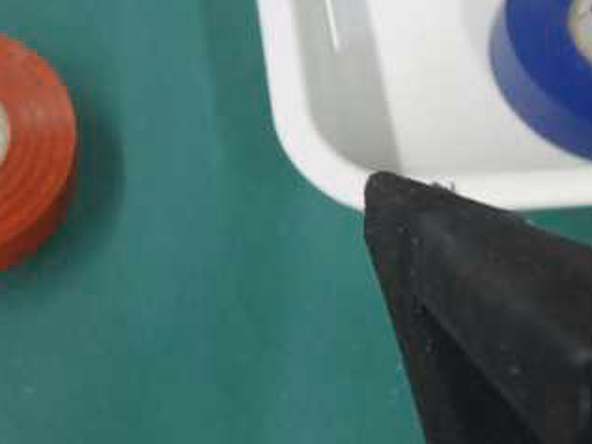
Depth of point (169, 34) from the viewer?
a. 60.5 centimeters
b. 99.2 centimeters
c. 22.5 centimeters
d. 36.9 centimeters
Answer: d. 36.9 centimeters
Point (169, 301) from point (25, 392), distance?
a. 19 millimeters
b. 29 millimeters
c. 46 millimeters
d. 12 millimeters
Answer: c. 46 millimeters
